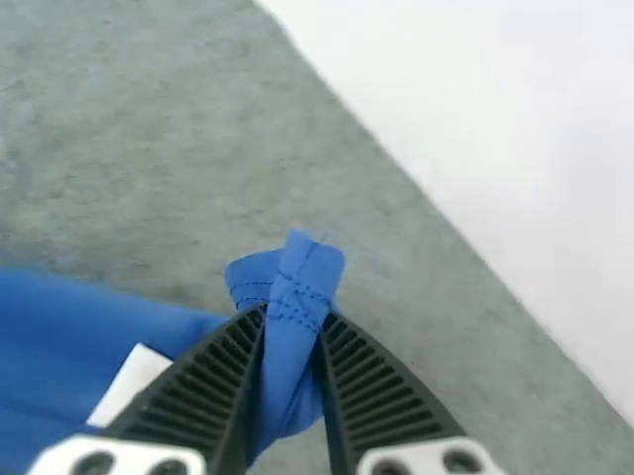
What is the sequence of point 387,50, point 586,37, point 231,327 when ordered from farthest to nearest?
point 387,50, point 586,37, point 231,327

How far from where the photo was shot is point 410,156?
39.3 cm

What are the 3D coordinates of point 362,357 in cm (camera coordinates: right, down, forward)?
(0.8, 2.9, 10.7)

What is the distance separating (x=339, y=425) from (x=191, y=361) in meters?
0.04

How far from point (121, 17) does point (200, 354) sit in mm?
333

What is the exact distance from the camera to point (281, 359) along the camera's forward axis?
0.11 meters

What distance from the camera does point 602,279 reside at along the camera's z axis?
0.35 meters

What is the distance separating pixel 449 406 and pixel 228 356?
0.919 feet

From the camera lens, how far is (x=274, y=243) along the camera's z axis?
32.7 centimetres

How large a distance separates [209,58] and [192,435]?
337 millimetres

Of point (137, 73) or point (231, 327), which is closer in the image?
point (231, 327)

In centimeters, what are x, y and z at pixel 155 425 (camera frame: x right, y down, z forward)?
(-3.1, 3.4, 8.1)

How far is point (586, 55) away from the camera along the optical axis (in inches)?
10.80

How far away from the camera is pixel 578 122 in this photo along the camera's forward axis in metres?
0.30

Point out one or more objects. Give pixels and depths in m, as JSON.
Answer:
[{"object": "blue shirt", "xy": [293, 287], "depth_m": 0.121}]

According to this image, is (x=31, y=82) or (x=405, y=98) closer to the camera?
(x=31, y=82)

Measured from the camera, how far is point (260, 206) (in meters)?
0.33

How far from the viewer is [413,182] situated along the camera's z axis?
0.40 meters
